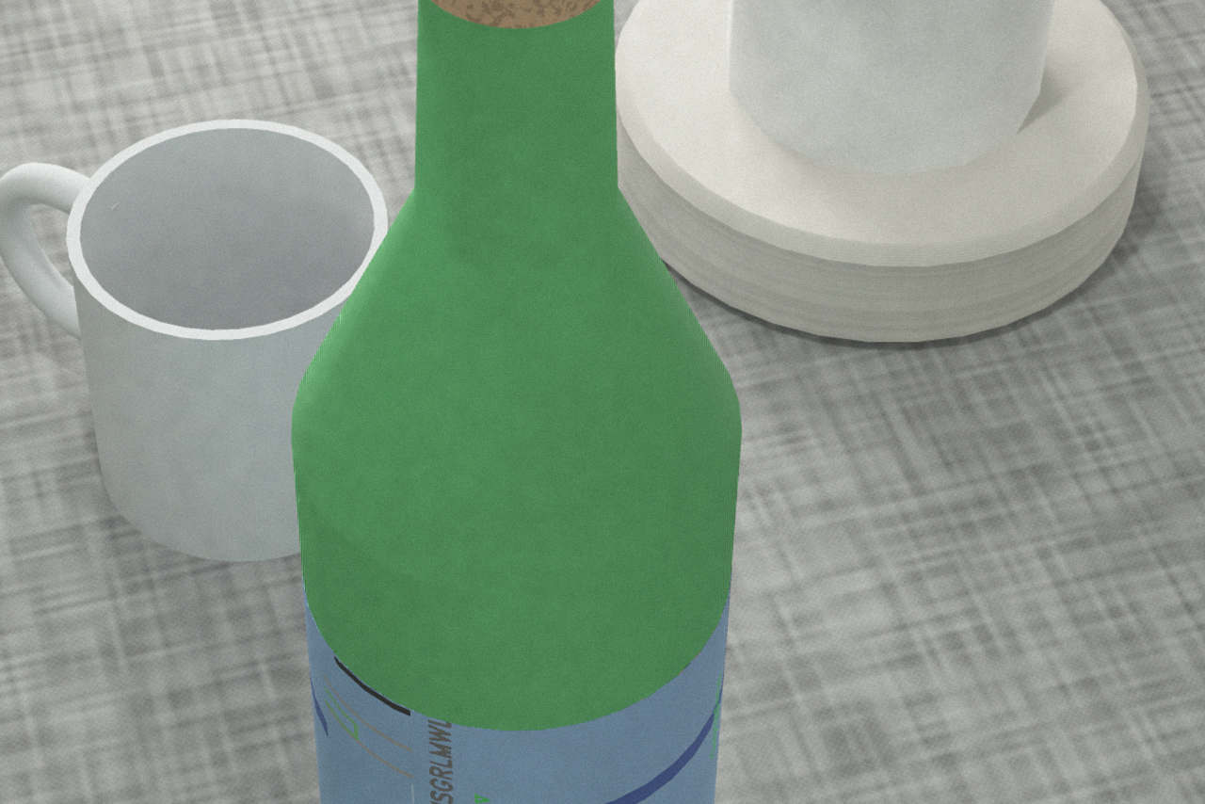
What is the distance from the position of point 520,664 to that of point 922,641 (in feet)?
0.78

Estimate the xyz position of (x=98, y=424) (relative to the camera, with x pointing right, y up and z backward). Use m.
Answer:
(-0.121, -0.005, -0.731)

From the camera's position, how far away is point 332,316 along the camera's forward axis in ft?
2.26

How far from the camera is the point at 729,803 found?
690mm

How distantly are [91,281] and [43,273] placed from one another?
71 millimetres

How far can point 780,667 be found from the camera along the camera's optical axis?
71.7 centimetres

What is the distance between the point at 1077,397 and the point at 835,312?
0.07 meters

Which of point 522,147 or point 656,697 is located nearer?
point 522,147

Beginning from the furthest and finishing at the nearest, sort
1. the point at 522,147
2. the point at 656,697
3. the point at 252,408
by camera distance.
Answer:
the point at 252,408 → the point at 656,697 → the point at 522,147

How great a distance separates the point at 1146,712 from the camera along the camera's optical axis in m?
0.71

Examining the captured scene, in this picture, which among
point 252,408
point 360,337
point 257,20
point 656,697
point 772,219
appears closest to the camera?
point 360,337

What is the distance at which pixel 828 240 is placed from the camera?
30.19 inches

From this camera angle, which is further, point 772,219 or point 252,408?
point 772,219

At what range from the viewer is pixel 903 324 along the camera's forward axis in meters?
0.78

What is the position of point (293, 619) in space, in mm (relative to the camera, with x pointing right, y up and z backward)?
(-73, -51, -724)

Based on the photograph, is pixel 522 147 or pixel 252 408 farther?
pixel 252 408

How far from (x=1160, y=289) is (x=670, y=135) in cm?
13.6

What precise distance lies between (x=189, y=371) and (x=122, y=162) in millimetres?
62

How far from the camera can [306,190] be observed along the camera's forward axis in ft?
2.42

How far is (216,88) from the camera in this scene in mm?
854

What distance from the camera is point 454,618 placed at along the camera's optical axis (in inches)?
19.53

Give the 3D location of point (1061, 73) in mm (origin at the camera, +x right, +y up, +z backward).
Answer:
(122, 87, -811)

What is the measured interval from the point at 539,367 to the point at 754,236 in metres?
0.30
